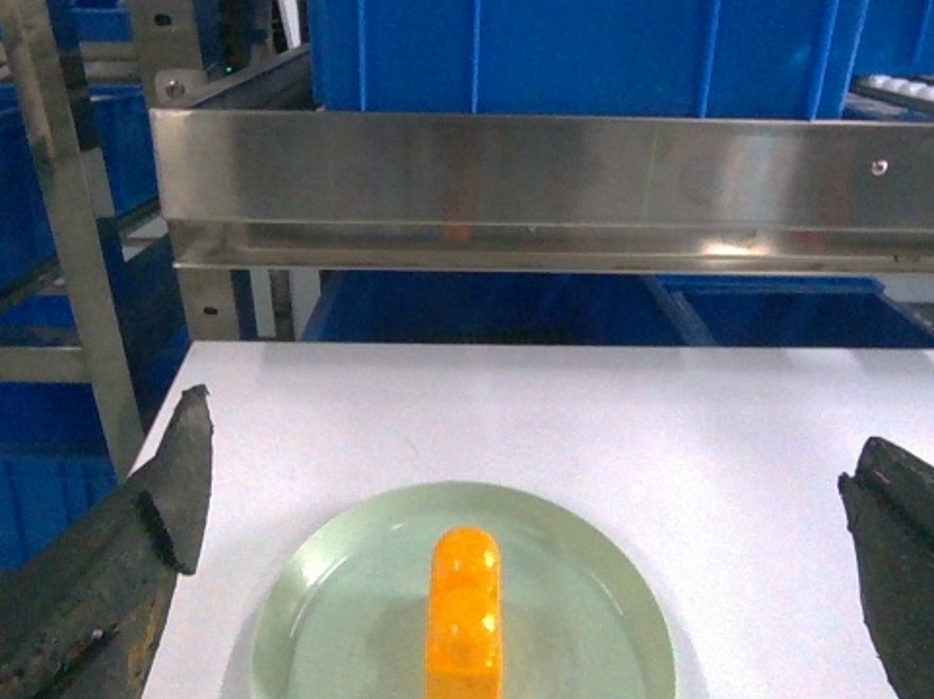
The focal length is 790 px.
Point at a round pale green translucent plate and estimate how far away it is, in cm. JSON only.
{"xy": [342, 620], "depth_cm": 36.9}
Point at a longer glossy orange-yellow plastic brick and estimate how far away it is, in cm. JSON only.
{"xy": [463, 614], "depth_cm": 31.3}
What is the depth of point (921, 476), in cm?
9.0
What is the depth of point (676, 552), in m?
0.413
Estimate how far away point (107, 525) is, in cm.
8.1
